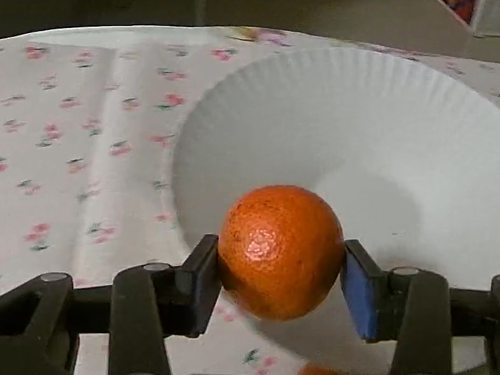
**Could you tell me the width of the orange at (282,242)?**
3.5 centimetres

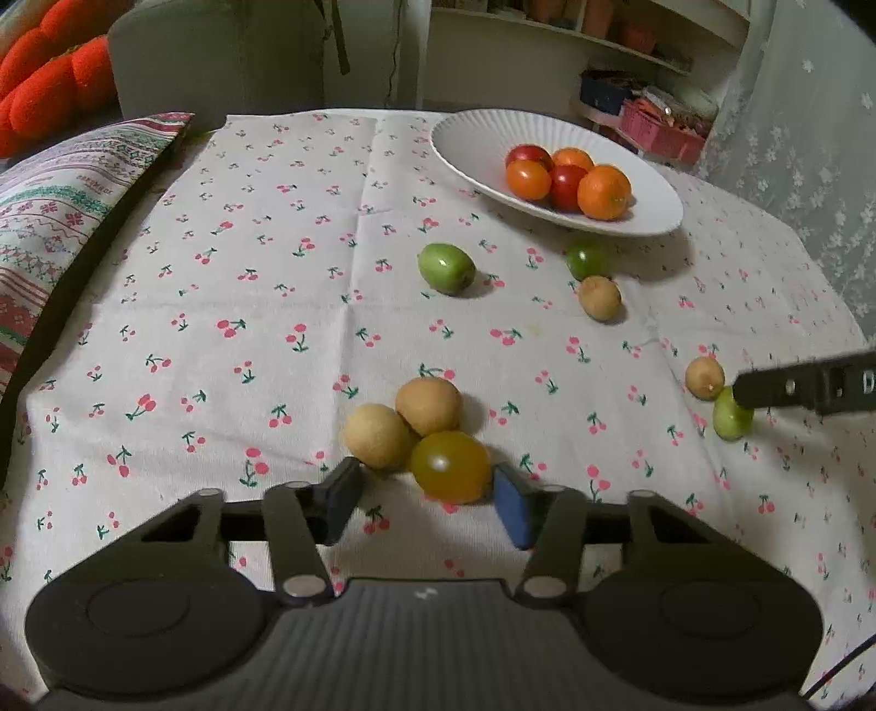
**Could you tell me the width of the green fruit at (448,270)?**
2.7 centimetres

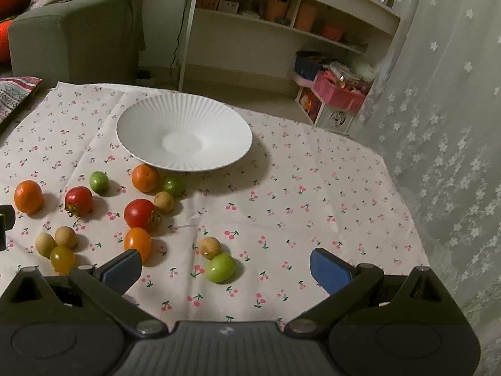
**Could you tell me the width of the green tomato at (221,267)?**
3.4 centimetres

